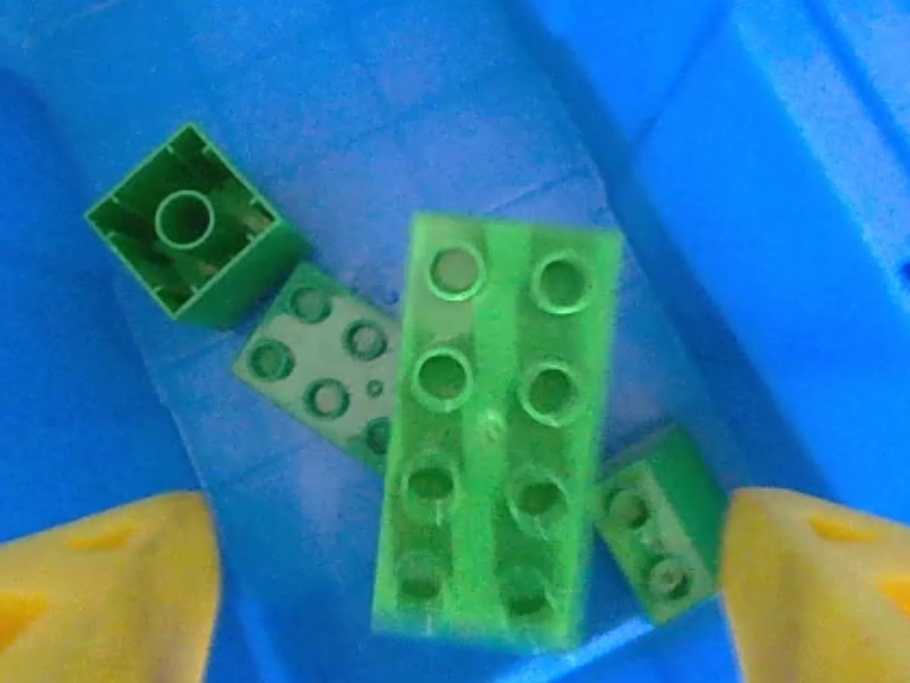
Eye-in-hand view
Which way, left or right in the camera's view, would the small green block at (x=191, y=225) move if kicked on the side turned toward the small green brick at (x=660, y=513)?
left

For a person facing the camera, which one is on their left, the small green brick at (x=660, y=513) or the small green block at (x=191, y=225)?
the small green brick

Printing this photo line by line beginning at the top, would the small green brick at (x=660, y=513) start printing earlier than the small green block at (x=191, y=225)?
no

